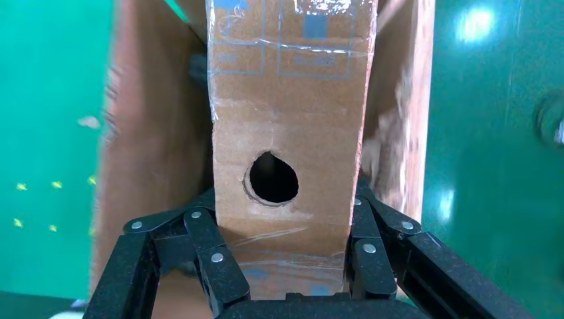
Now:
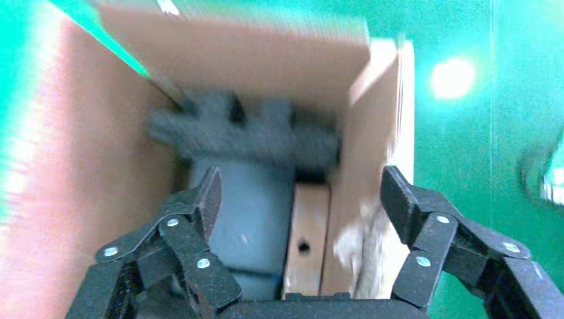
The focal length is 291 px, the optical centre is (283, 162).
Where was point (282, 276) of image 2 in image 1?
hidden
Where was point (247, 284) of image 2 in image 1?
hidden
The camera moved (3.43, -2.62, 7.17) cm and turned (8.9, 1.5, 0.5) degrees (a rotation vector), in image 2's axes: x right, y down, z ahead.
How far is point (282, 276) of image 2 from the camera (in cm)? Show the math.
Match in image 1: hidden, so can't triangulate
Depth by eye ≈ 43.1 cm
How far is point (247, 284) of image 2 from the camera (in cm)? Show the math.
Match in image 1: hidden, so can't triangulate
Depth by eye ≈ 41.2 cm
